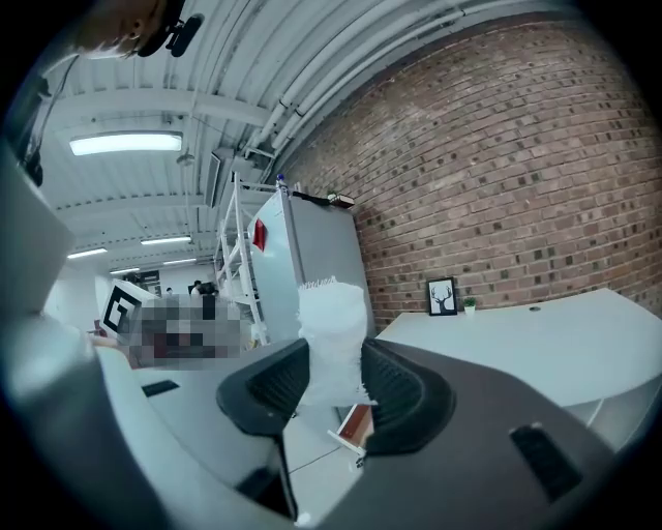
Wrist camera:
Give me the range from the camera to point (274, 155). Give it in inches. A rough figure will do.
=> 59 in
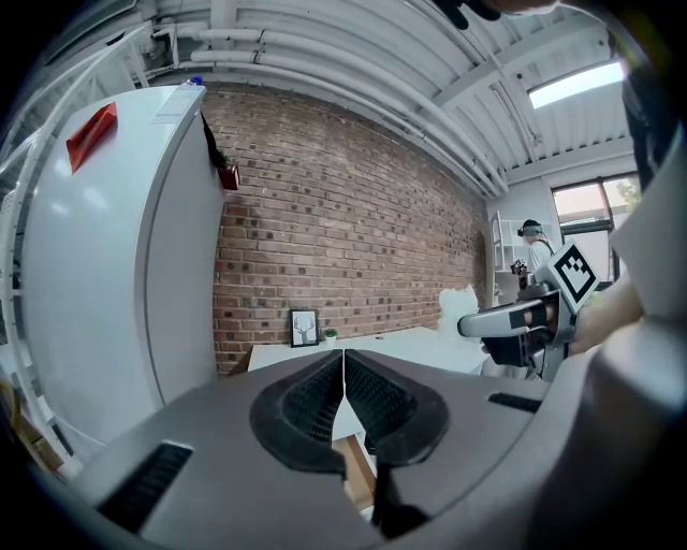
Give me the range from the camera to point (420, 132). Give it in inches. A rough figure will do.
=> 46 in
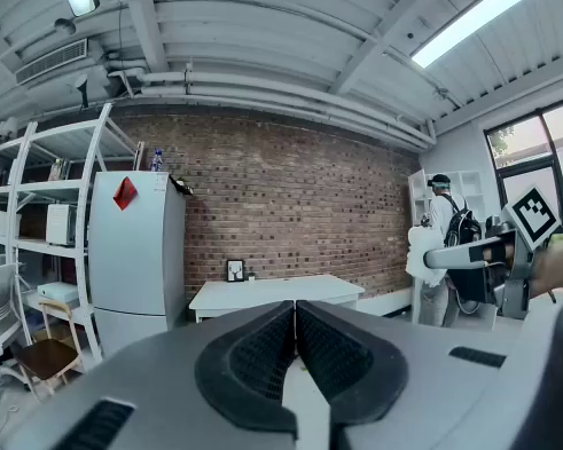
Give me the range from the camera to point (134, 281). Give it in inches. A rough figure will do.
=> 33 in
